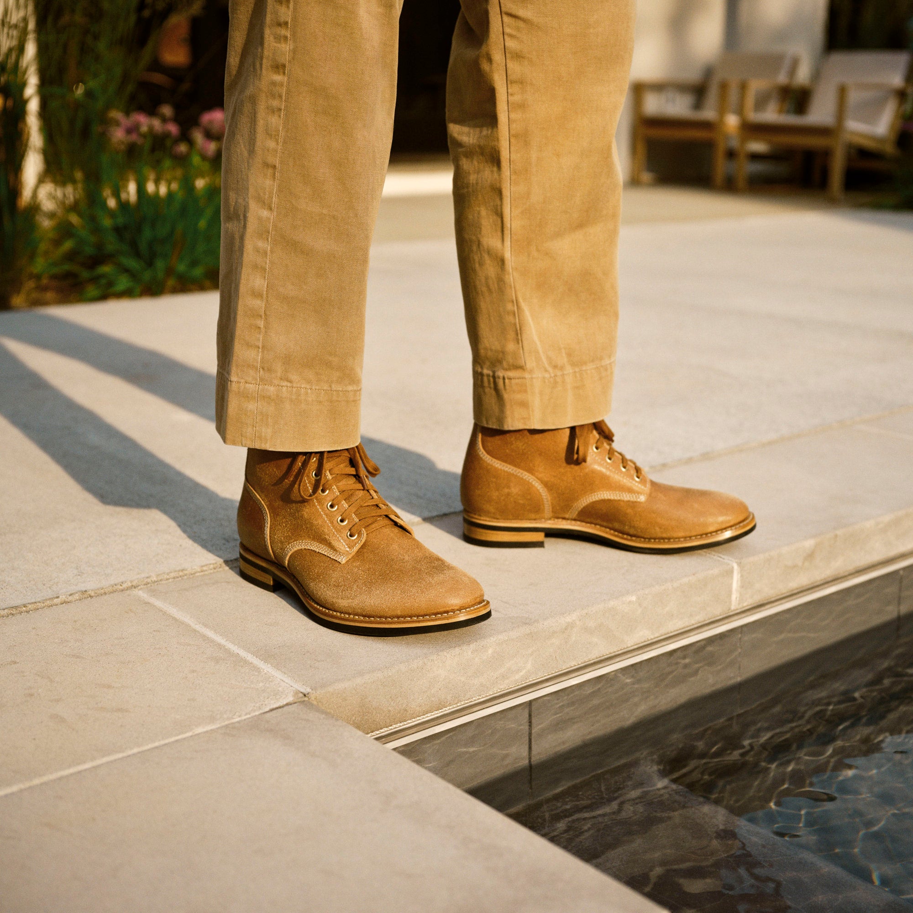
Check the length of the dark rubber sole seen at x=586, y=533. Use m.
0.297 metres.
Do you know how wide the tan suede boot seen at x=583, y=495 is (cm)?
11.6 centimetres.
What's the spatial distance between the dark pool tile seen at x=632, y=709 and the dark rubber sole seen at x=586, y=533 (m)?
0.207 metres.
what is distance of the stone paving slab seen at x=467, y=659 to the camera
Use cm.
153.2 centimetres.
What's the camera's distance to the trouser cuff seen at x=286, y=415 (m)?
1.568 metres.
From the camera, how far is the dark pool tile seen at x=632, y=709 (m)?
1.650 metres.
